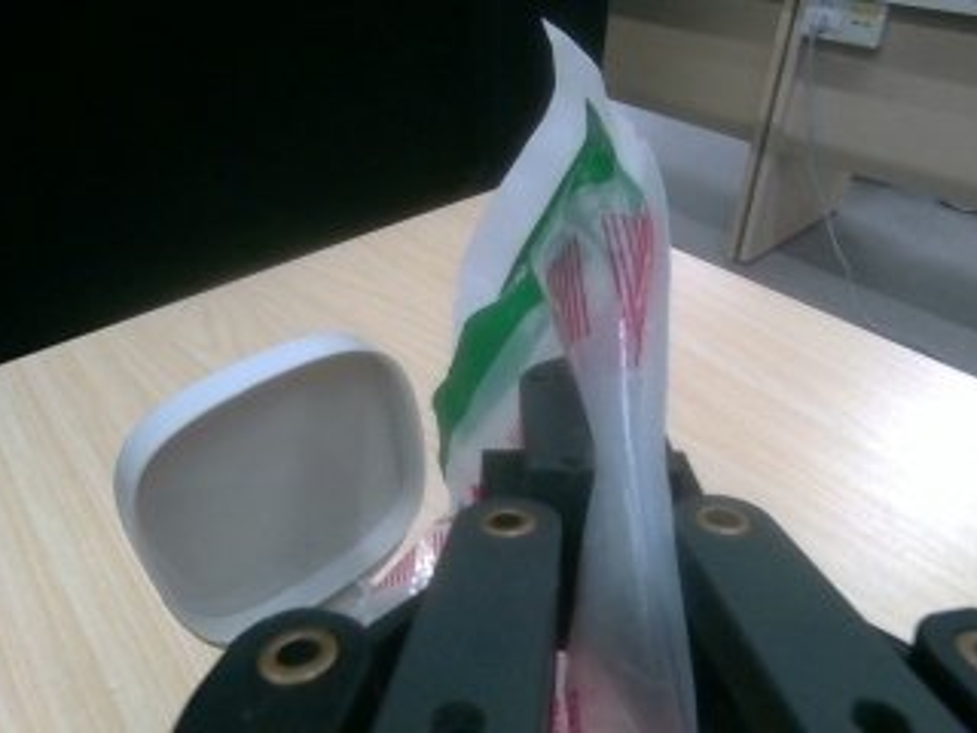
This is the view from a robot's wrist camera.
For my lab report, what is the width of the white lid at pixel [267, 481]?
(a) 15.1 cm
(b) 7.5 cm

(b)

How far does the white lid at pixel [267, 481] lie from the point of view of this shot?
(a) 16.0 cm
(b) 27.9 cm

(a)

